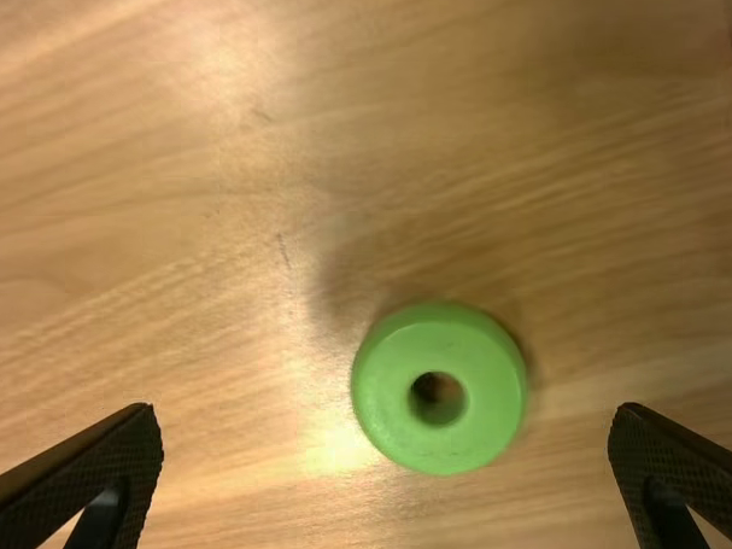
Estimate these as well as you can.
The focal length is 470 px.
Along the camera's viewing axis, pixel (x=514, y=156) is one hundred thirty-nine millimetres out.
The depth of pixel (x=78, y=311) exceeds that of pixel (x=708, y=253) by thirty-seven millimetres.
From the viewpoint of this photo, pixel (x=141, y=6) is one hundred forty-nine millimetres away.
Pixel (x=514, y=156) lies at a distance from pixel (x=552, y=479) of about one hundred six millimetres.
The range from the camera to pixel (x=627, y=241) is one hundred thirty-eight millimetres.
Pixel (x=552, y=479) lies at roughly one hundred fifty-four millimetres from the camera.
